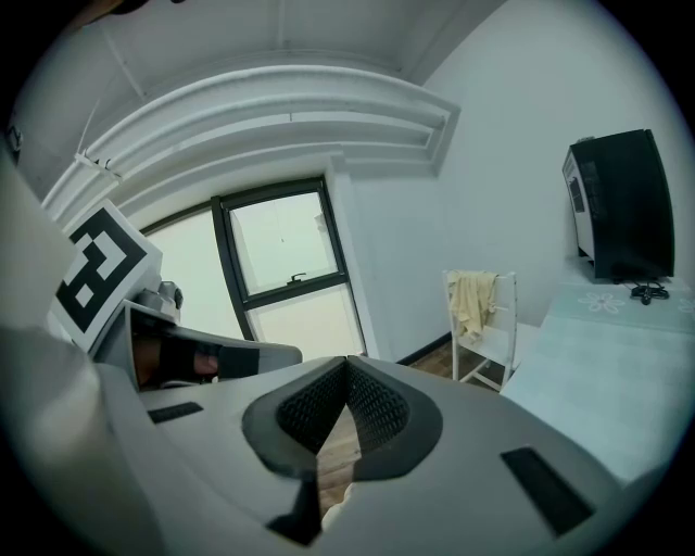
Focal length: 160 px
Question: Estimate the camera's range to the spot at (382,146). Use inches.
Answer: 46.9 inches

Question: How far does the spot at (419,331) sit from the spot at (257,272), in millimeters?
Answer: 1444 millimeters

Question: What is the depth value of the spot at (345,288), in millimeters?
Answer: 1423 millimeters

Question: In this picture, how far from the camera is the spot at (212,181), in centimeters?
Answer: 83.6 centimeters

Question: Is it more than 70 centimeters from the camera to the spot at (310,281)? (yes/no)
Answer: yes

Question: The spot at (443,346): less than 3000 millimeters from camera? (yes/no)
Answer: yes

